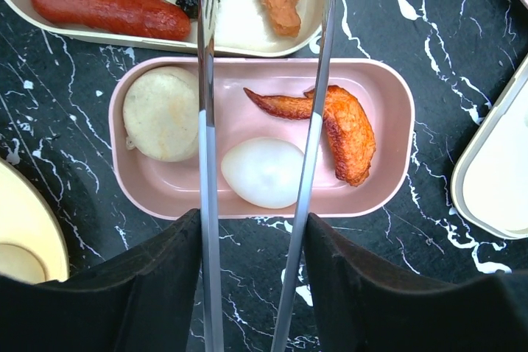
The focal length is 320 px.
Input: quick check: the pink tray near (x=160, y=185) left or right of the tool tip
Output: left
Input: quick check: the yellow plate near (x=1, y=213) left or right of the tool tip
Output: left
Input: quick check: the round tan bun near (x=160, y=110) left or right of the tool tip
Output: left
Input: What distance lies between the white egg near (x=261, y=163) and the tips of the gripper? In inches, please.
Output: 2.3 inches
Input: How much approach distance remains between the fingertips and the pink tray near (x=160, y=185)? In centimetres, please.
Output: 6.4 centimetres
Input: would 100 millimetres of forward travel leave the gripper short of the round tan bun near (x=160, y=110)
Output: no
